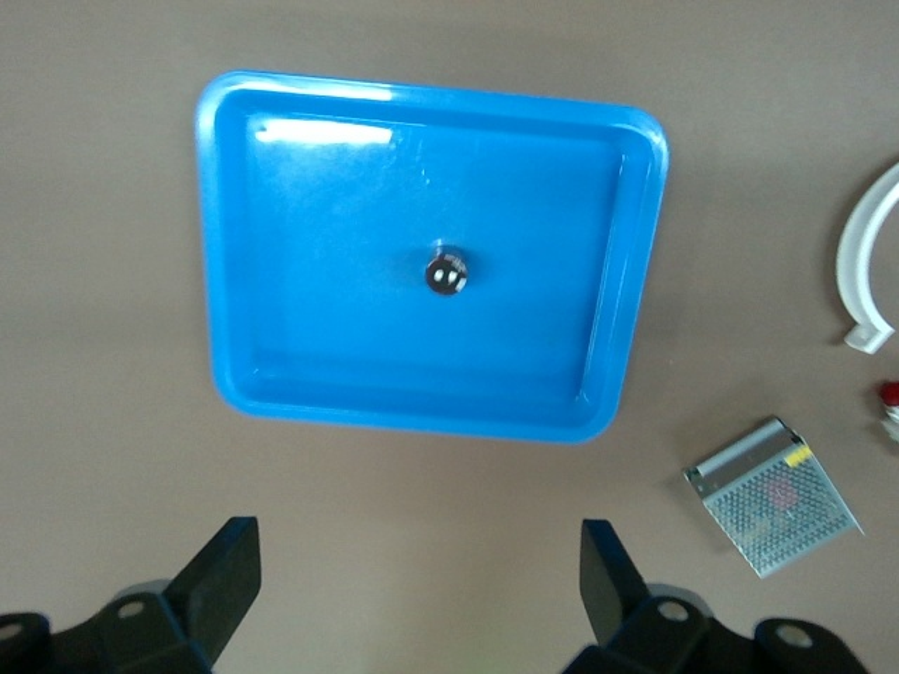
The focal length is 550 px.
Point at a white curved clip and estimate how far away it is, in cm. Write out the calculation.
Position in the image: (873, 209)
Endpoints: (863, 351), (868, 190)
Apparent size = √((868 - 863)² + (351 - 190)²) = 161 px
Real size ≈ 12.9 cm
Distance from the camera = focal length · real size / apparent size = 550 · 12.9 / 161 = 44.1 cm
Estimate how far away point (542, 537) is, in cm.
53.4
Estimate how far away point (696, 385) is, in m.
0.48
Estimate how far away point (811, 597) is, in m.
0.56
